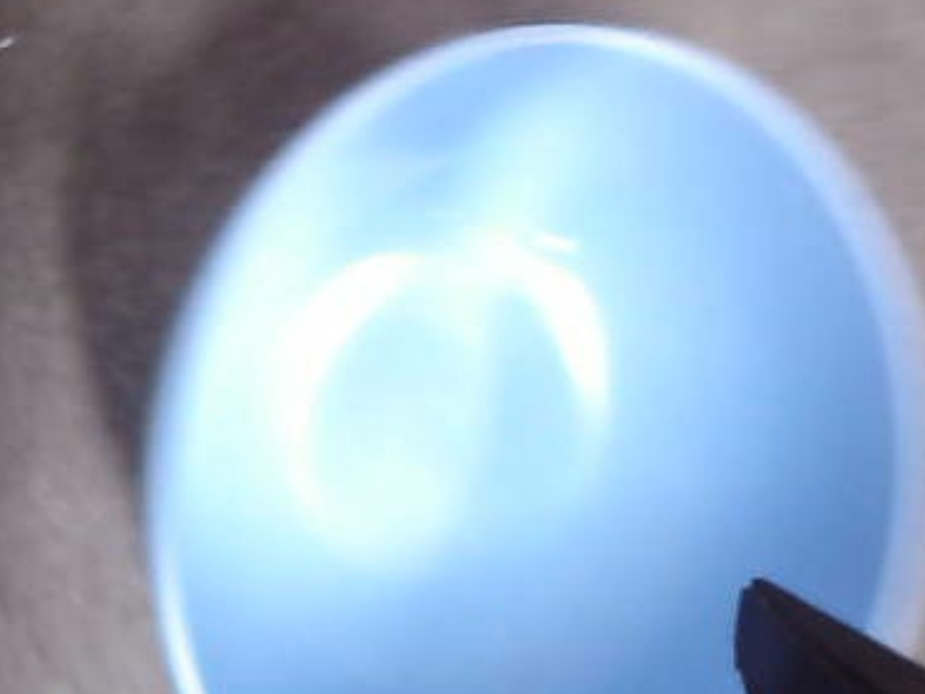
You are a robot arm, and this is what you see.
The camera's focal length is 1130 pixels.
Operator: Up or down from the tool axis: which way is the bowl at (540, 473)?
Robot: down
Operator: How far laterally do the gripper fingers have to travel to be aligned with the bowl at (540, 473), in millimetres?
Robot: right 42
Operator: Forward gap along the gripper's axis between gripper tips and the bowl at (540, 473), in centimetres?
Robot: 9.9
